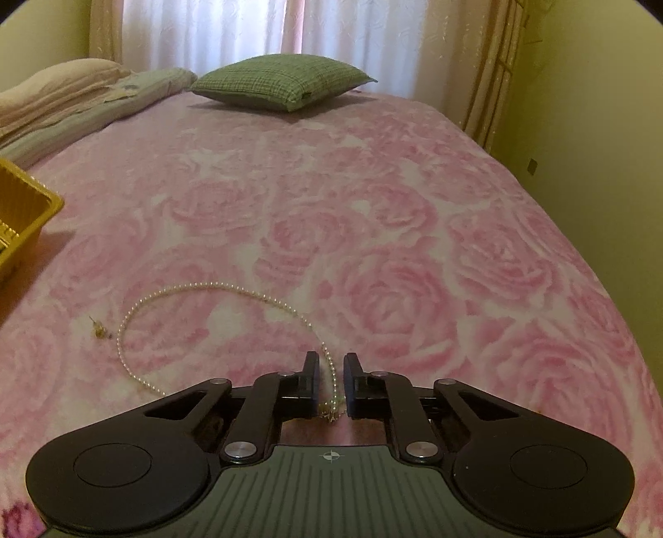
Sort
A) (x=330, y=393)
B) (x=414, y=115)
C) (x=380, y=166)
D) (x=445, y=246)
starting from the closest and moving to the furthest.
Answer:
(x=330, y=393) < (x=445, y=246) < (x=380, y=166) < (x=414, y=115)

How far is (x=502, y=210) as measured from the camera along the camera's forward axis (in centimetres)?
33.1

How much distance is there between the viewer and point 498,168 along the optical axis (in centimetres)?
47.1

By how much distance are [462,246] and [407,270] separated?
0.070 meters

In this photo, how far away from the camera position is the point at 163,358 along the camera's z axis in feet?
0.518

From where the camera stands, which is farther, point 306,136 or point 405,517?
point 306,136

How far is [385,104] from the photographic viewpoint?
84.4cm

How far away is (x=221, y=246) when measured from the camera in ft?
0.792

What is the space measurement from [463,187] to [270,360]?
341 millimetres

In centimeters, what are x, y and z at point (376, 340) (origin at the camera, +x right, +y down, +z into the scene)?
(2.8, 3.2, 18.2)

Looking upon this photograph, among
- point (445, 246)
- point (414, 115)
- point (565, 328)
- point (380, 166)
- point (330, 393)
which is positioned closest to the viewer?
point (330, 393)

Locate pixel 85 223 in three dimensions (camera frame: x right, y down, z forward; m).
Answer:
(-0.271, -0.070, 0.259)

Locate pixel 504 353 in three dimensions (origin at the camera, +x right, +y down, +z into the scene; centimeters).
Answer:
(11.2, 4.3, 17.5)

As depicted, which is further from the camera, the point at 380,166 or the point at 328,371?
the point at 380,166

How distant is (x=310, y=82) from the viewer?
640 millimetres

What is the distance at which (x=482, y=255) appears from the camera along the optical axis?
0.254 metres

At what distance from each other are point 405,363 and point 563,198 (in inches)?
65.24

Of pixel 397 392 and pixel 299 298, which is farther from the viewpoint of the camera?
pixel 299 298

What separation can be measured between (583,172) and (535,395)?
5.153 feet

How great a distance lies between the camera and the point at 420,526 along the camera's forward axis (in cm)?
3.7

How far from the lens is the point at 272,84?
61.5cm

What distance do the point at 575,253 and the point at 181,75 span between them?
1.392 meters

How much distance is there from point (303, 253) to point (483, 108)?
1812 mm
